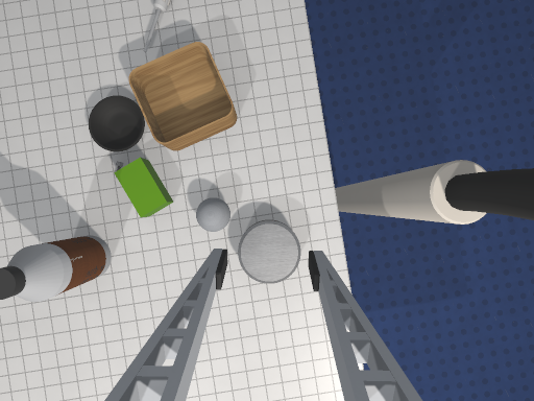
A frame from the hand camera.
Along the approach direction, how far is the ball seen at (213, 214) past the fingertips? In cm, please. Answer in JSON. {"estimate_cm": 26.3}
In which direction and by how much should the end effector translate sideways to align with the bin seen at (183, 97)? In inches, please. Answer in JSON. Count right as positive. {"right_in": -4.9}
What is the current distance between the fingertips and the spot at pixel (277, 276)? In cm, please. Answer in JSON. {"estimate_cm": 29.7}
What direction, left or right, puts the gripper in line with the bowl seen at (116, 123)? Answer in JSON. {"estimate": "left"}
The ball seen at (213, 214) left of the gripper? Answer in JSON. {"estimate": true}
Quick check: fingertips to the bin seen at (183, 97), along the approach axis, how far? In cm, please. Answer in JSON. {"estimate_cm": 35.8}
